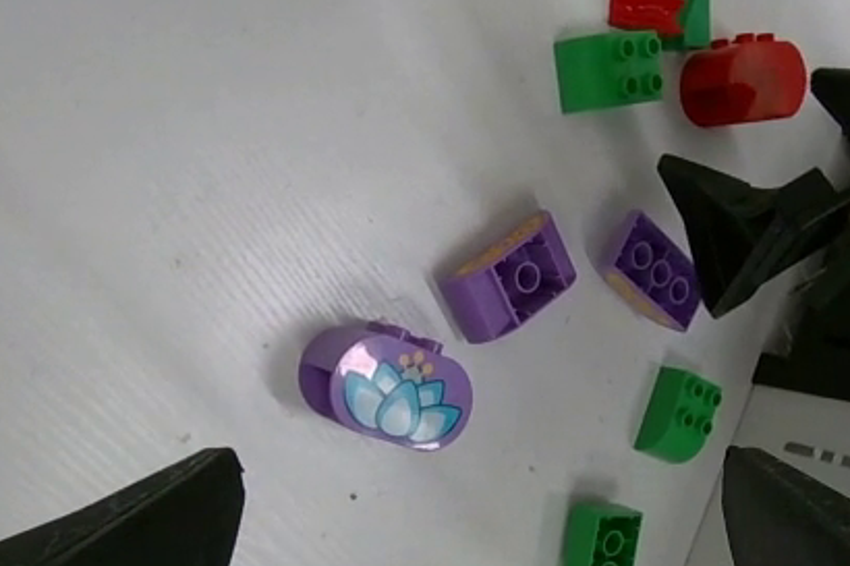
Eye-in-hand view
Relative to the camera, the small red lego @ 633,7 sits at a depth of 37.5 cm.
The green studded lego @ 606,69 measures 3.1 cm across.
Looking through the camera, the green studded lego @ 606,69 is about 36.0 cm away.
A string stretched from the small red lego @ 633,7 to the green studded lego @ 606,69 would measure 4.0 cm.
